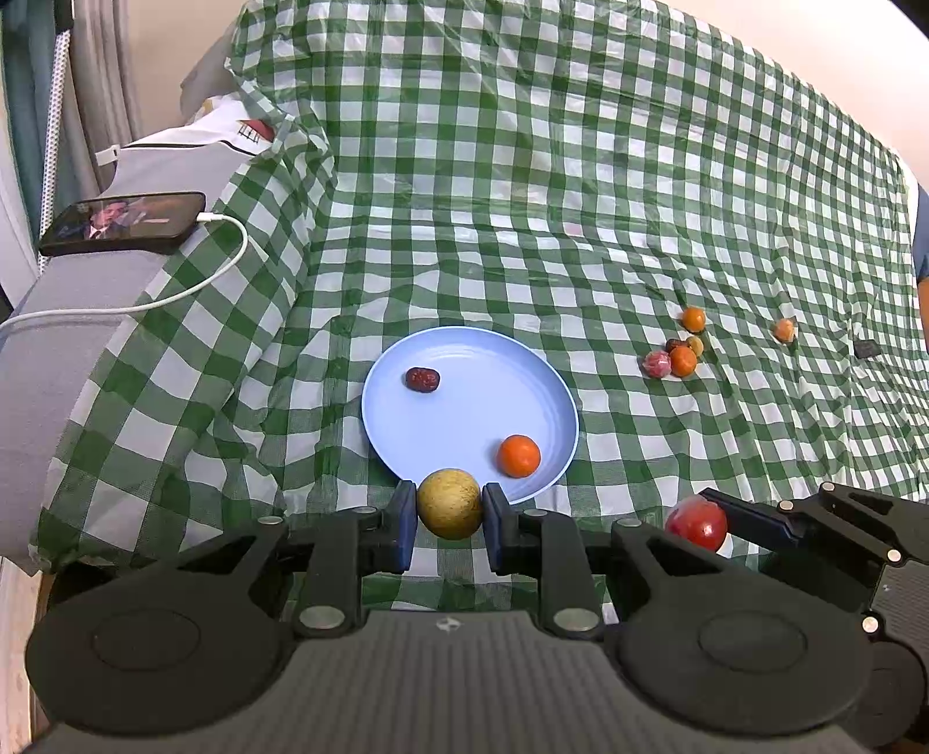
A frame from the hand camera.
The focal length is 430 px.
[request] Which way in the image would the orange fruit at pixel (517, 456) need to slide to cover the dark phone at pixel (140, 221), left or right?
[reply] left
[request] Is the dark phone closer to the image's left edge than to its right edge?
[reply] yes
[request] Is the claim 'the yellow round fruit at pixel (450, 493) is nearer the camera than the dark phone' true?
[reply] yes
[request] With a depth crop keeping only points farther than some threshold, which of the orange fruit at pixel (517, 456) or the yellow round fruit at pixel (450, 493) could be kept while the other is removed?
[reply] the orange fruit
